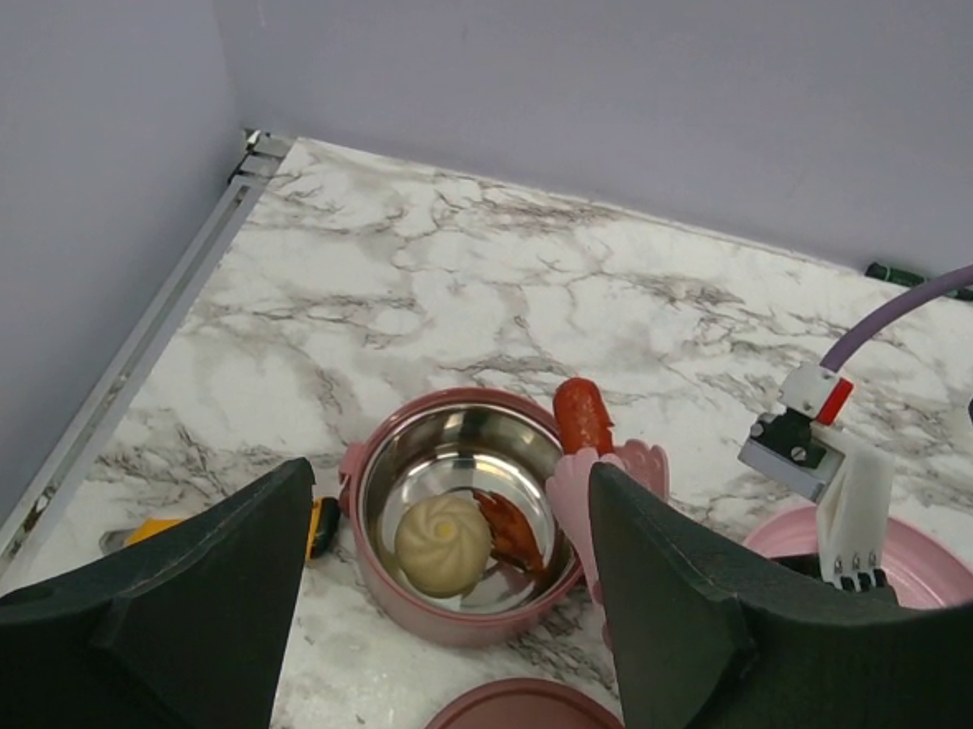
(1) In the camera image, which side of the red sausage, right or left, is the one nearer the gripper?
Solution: left
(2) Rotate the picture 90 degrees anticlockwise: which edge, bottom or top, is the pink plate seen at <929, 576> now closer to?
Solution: top
